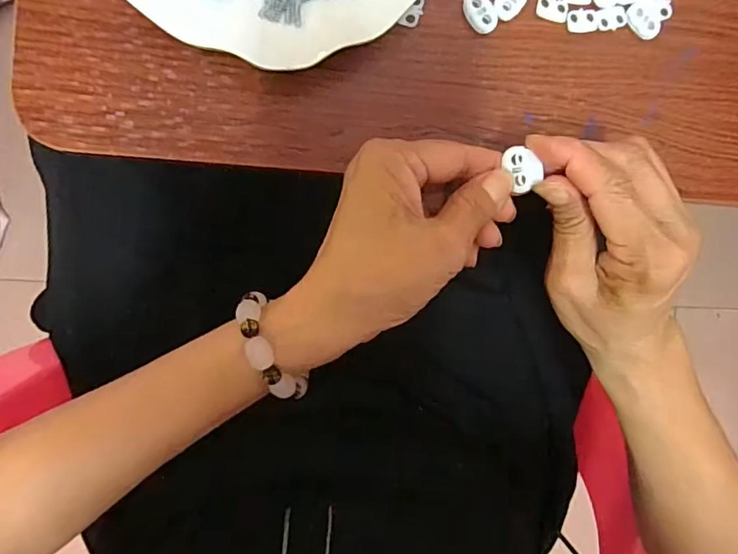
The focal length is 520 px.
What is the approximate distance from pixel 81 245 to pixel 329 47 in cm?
24.1

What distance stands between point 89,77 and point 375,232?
170 millimetres

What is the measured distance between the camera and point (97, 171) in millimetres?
363

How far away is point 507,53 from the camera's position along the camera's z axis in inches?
11.12

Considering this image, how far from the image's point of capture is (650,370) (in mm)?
272

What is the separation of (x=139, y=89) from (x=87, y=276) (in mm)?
169

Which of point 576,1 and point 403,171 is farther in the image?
point 576,1

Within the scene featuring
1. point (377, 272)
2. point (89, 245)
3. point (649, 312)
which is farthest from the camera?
point (89, 245)

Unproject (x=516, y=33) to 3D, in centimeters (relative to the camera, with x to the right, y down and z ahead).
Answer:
(8.4, -13.9, 28.1)

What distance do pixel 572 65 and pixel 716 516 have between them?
275 mm

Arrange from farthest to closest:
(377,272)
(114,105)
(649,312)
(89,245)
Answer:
(89,245)
(114,105)
(649,312)
(377,272)

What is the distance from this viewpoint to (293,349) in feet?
0.72

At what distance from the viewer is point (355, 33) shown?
0.26 m

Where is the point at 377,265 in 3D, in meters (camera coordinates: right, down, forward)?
(0.004, -0.005, 0.213)

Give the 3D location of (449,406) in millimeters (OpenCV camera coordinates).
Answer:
(62, 96, 391)

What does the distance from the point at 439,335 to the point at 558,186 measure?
0.623ft

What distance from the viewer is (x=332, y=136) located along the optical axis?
274mm

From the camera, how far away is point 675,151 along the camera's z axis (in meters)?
0.30

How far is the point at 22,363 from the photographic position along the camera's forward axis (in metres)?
0.37

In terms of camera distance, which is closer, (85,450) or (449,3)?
(85,450)

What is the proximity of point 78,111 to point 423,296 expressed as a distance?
19.6 centimetres

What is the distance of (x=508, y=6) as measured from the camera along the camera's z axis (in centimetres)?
27.5

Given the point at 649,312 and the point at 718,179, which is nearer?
the point at 649,312
